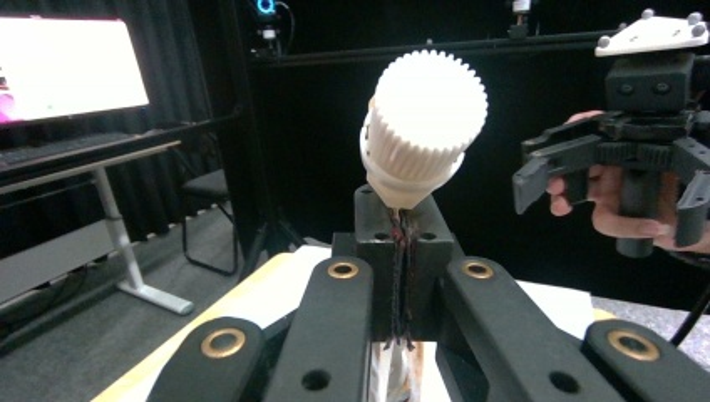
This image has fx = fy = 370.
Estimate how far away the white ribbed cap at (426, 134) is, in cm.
7.6
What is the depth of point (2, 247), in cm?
155.6
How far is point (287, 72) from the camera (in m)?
1.40
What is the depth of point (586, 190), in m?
0.27
